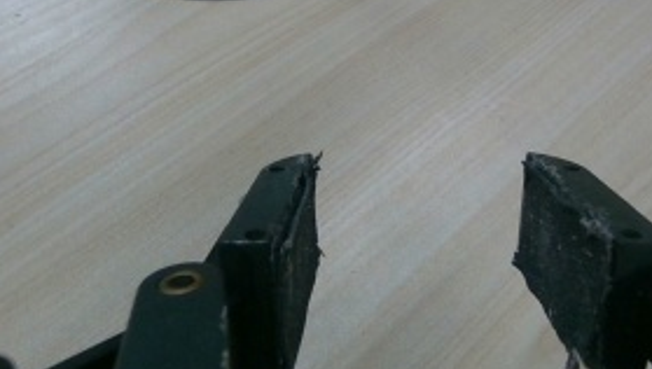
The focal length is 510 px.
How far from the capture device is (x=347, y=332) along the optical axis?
15.1 centimetres

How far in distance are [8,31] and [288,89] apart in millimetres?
122

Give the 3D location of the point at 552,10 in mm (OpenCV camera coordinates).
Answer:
(99, -76, 208)

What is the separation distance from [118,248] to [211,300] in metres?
0.112

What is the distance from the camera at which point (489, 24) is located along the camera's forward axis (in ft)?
0.677

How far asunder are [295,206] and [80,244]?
110 millimetres

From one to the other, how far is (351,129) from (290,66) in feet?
0.127

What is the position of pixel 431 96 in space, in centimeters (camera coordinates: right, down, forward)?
(4.0, -3.4, 19.0)

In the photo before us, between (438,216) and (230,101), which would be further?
(230,101)

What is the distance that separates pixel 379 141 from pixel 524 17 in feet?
0.296

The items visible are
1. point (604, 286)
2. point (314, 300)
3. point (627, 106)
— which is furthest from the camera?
point (627, 106)

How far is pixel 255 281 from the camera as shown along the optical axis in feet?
0.255

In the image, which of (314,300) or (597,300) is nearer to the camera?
(597,300)

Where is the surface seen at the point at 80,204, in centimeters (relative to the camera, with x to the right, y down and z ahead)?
(-8.1, 0.6, 17.8)

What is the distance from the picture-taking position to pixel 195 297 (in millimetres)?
71

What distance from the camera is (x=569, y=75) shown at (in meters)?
0.191

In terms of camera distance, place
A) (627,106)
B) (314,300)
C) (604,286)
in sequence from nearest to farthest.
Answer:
(604,286), (314,300), (627,106)

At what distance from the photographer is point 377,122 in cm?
18.6

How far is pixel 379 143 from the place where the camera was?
0.596ft

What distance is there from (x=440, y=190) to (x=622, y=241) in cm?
10.8

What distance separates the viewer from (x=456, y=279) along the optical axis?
156mm

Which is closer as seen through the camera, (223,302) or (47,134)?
(223,302)

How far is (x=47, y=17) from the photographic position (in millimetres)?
222
